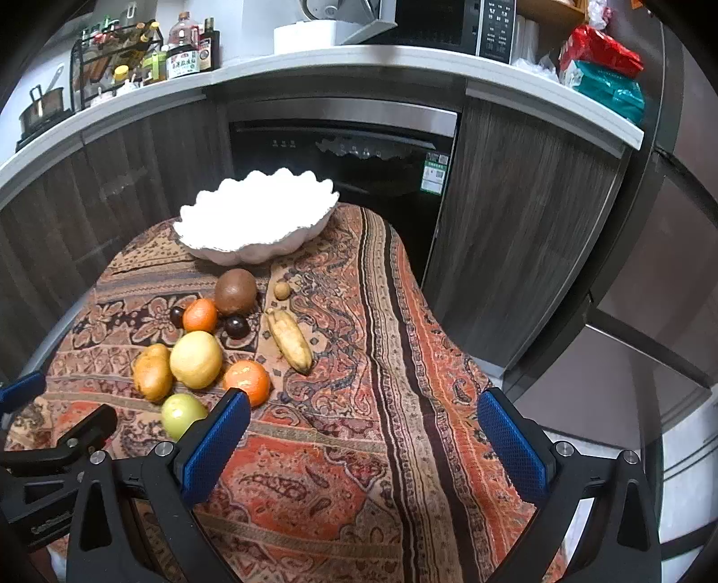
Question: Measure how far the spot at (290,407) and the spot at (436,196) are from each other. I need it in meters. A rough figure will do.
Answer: 0.47 m

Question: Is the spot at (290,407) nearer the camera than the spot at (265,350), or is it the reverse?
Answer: the spot at (290,407)

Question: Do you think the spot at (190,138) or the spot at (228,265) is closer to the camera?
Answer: the spot at (228,265)

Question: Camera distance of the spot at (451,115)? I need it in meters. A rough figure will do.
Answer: 0.39 m

